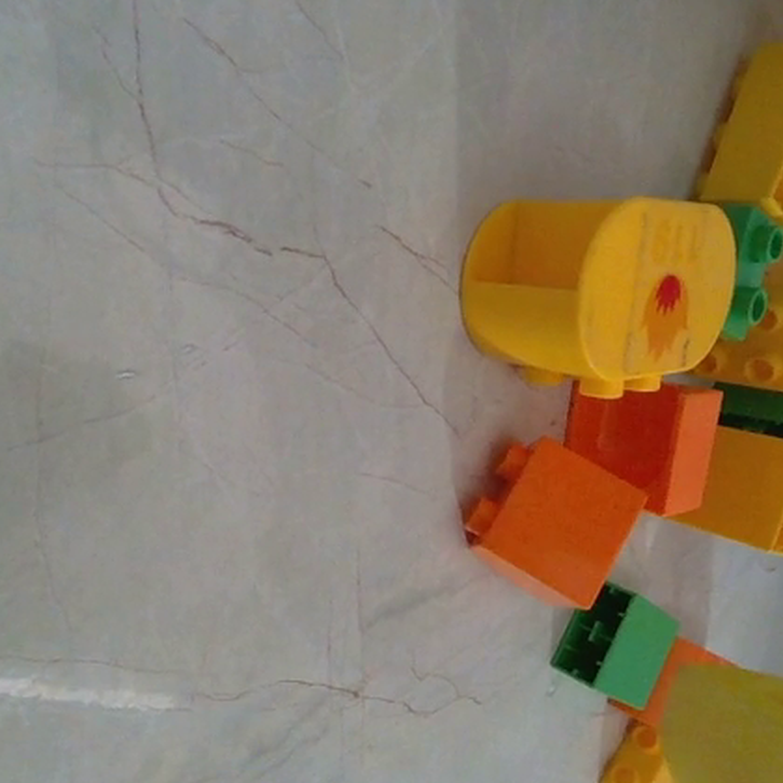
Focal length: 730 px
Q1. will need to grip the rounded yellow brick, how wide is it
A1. About 37 mm.

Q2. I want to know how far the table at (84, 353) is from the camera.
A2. About 119 mm.

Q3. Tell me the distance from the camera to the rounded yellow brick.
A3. About 144 mm.

